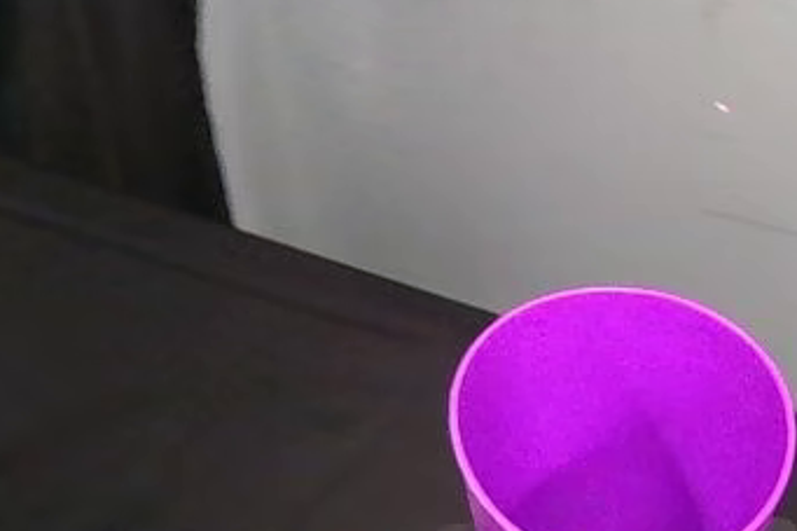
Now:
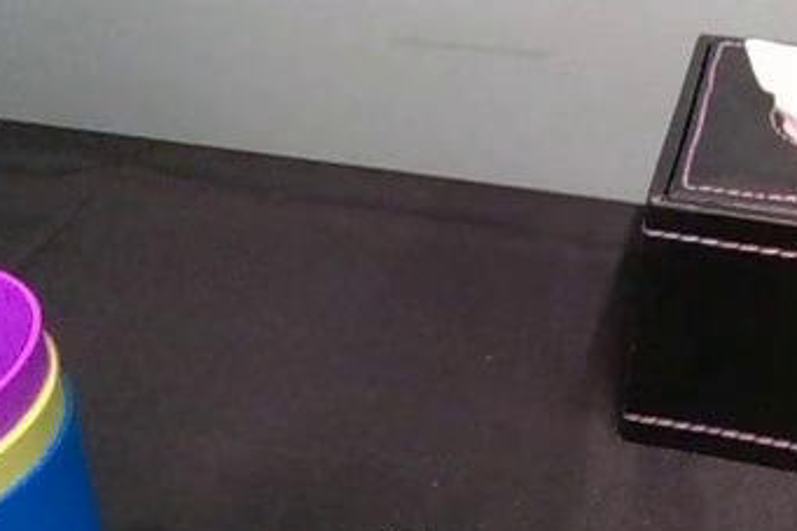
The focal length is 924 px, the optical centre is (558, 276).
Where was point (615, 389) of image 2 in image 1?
out of view
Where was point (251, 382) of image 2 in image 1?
out of view
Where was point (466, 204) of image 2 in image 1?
hidden
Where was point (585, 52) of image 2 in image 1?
out of view
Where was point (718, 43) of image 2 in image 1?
out of view
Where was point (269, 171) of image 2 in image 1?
hidden
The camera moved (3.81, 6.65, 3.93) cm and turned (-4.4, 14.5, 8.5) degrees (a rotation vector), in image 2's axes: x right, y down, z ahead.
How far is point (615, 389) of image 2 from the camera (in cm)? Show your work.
In image 1: out of view, so can't triangulate
Depth: about 33.1 cm
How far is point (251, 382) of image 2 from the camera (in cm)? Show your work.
In image 1: out of view, so can't triangulate
Depth: about 32.9 cm
